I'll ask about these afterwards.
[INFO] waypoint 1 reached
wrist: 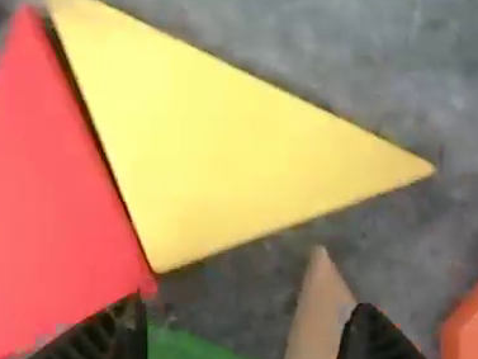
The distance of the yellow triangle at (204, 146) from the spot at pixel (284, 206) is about 2.3cm.
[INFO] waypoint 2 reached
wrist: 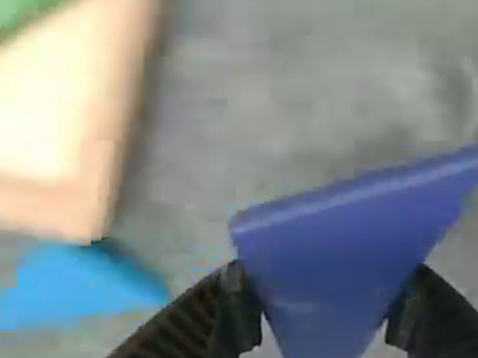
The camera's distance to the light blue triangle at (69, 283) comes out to 16.0cm.
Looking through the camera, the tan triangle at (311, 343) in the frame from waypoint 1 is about 13.5cm away.
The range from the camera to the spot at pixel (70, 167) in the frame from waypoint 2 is 15.1cm.
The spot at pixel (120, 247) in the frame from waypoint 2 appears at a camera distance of 16.6cm.
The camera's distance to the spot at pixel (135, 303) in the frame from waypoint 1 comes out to 11.1cm.
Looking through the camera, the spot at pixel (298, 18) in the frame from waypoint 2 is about 14.2cm away.
